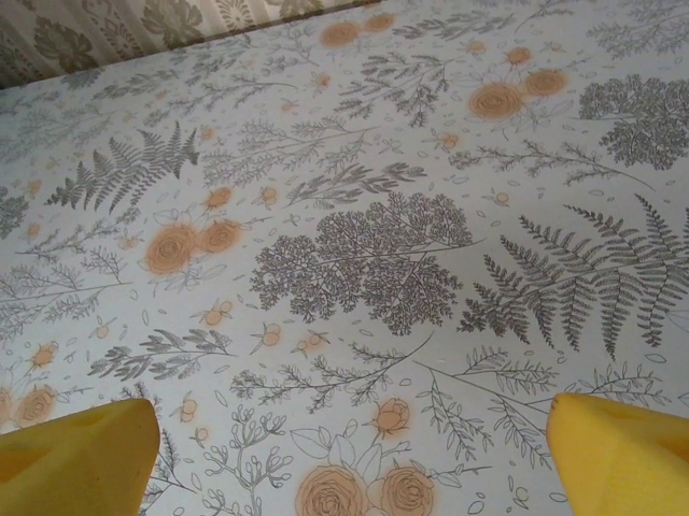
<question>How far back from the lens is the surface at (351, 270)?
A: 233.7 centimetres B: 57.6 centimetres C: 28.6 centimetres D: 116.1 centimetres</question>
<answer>C: 28.6 centimetres</answer>
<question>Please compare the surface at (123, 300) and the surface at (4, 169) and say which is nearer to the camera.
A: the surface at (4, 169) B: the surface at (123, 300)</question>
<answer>B: the surface at (123, 300)</answer>
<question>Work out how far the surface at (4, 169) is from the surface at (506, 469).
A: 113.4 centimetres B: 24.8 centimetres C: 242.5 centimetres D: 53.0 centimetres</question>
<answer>D: 53.0 centimetres</answer>
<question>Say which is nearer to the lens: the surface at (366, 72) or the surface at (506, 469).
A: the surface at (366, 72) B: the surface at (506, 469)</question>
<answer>B: the surface at (506, 469)</answer>
